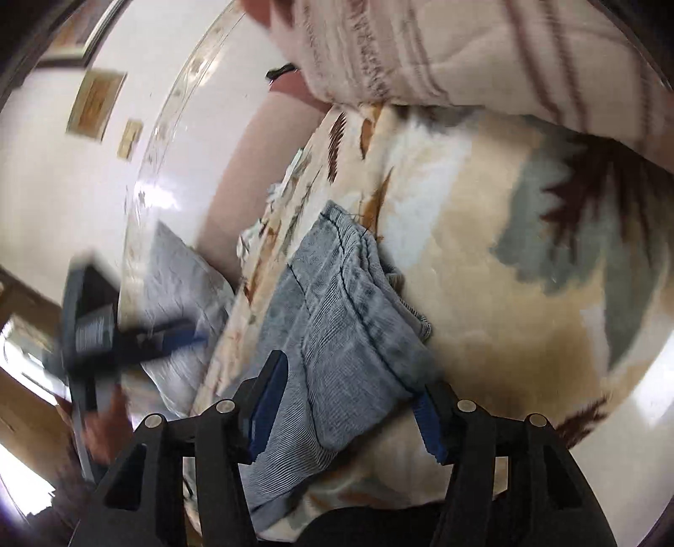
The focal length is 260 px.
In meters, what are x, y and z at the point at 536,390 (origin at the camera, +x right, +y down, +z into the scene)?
(0.068, 0.036, 0.066)

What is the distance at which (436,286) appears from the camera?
12.3 cm

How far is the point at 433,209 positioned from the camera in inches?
5.49

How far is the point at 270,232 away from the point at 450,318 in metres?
0.50

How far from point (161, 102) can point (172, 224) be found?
1.735ft

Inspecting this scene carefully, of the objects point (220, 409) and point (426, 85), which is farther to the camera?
point (426, 85)

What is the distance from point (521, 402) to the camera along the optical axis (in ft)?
0.23

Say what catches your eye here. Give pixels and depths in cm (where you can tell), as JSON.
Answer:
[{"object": "pants", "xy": [337, 337]}, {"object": "grey pillow", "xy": [181, 286], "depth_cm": 63.1}]

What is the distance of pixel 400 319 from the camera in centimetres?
10.7

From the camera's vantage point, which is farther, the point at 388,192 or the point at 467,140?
the point at 388,192

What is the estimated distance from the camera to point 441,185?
0.14 meters

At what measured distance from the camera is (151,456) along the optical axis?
4.3 cm

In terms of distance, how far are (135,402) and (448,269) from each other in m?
1.43

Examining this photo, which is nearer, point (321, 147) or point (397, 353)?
point (397, 353)

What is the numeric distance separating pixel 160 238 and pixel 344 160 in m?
0.64

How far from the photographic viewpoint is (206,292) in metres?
0.63

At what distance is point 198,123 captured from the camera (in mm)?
720

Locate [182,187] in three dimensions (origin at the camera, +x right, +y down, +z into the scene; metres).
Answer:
(-0.626, -0.395, 0.827)
